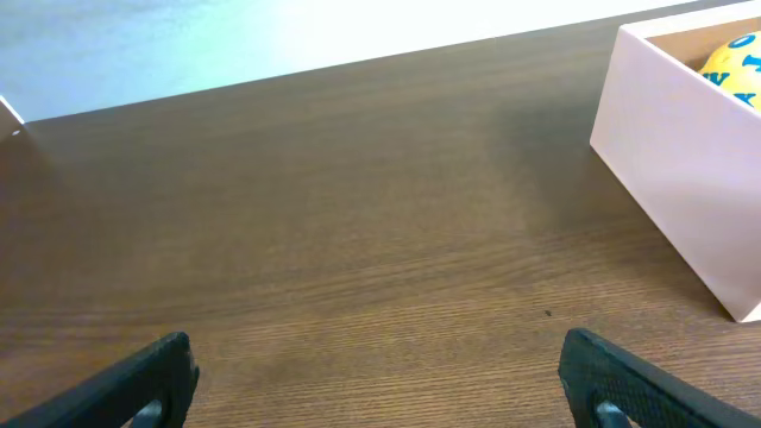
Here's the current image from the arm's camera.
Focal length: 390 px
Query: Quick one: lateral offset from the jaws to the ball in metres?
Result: 0.237 metres to the right
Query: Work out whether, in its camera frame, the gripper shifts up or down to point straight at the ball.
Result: up
